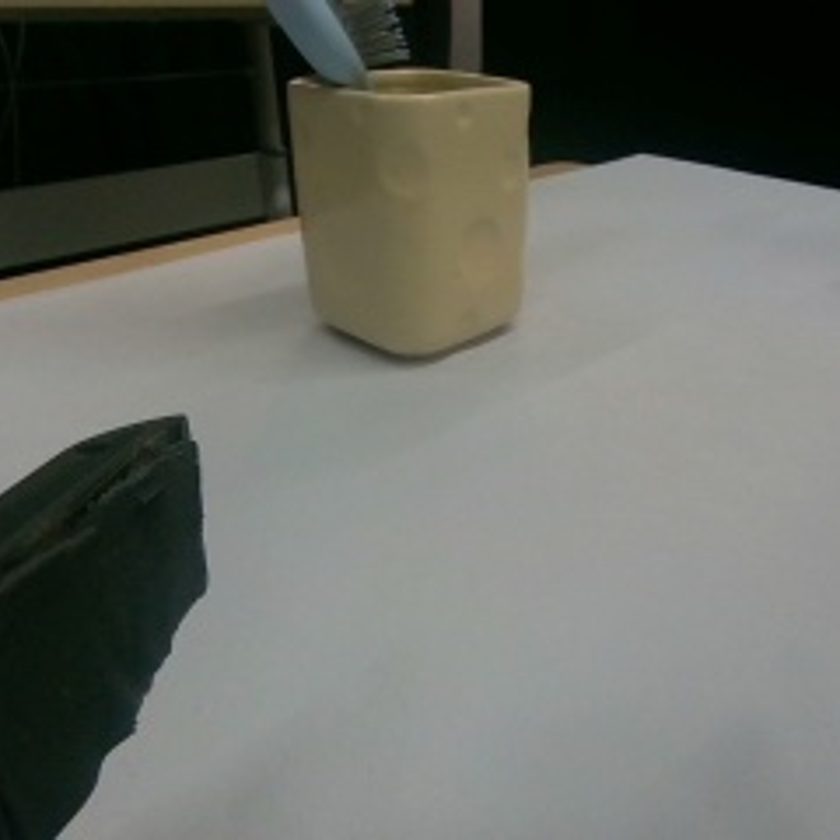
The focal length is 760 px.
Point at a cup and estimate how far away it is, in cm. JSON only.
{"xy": [411, 208], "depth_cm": 30.4}
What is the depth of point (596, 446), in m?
0.285
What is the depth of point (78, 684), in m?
0.068
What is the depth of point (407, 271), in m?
0.317
